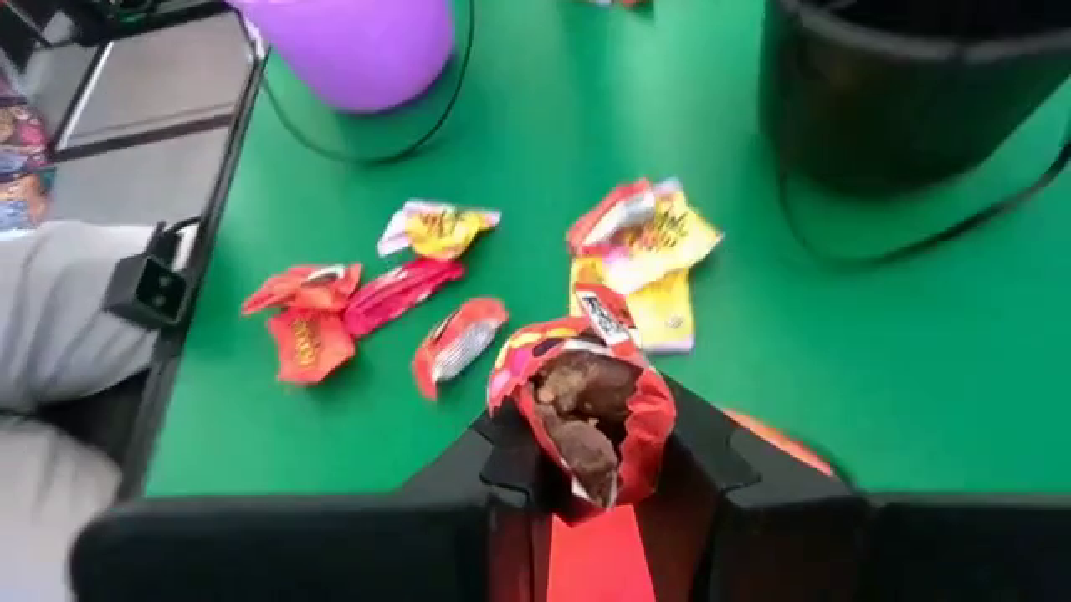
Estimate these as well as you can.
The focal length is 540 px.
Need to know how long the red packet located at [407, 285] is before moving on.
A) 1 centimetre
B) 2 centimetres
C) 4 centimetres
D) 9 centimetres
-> D)
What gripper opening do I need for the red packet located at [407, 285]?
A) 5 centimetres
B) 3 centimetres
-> B)
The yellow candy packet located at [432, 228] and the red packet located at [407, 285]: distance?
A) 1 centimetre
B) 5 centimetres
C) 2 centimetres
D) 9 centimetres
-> B)
